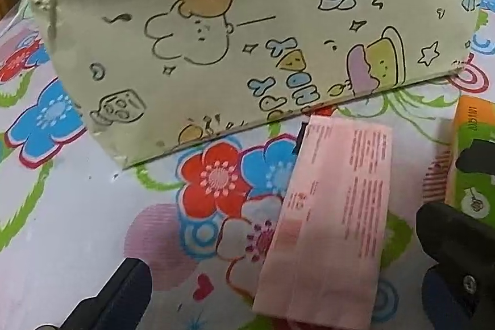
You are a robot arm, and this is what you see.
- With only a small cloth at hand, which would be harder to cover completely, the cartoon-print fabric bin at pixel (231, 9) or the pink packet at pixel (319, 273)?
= the cartoon-print fabric bin
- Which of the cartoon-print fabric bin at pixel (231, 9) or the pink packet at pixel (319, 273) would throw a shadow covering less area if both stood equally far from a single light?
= the pink packet
